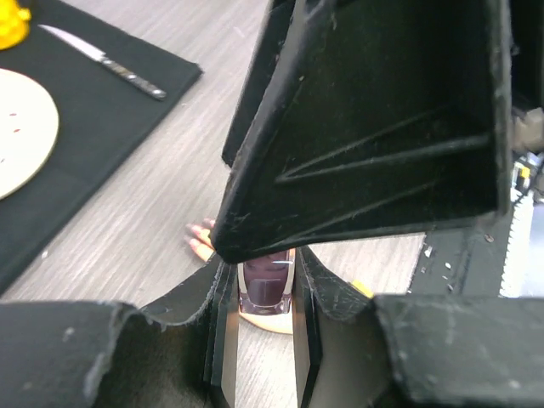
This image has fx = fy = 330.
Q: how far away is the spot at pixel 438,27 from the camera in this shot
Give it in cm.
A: 6.7 cm
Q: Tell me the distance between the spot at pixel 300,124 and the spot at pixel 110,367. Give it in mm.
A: 63 mm
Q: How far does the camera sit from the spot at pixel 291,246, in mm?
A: 104 mm
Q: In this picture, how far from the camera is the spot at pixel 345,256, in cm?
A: 39.9 cm
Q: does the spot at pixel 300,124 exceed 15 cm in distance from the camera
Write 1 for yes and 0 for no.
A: 0
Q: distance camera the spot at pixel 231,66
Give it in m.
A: 0.508 m
